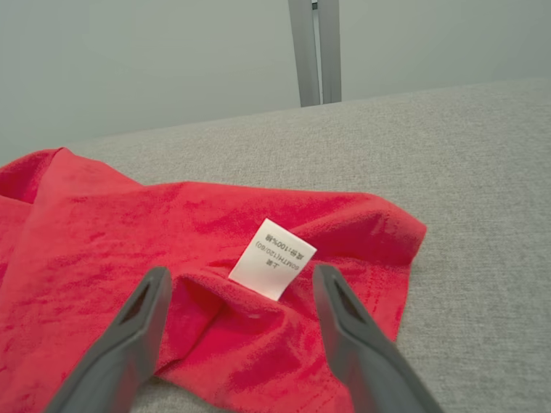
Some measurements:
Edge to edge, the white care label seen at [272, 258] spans 2.5 cm.
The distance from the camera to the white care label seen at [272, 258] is 15.7 cm.
